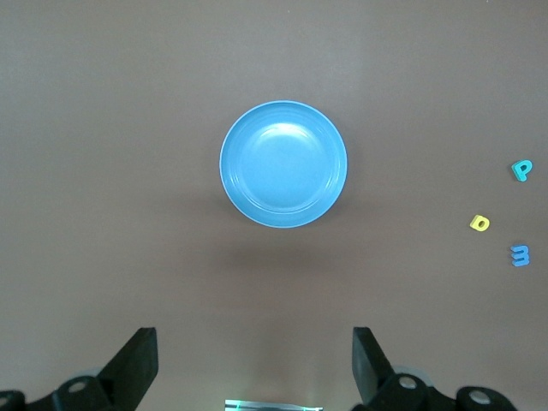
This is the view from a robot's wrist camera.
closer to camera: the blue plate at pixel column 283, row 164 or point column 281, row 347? blue plate at pixel column 283, row 164
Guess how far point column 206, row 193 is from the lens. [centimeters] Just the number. 55.2
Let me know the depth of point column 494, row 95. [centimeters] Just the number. 50.1
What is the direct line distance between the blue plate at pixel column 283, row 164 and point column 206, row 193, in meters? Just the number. 0.137
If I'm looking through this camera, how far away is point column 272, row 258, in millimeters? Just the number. 577
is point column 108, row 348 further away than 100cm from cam no
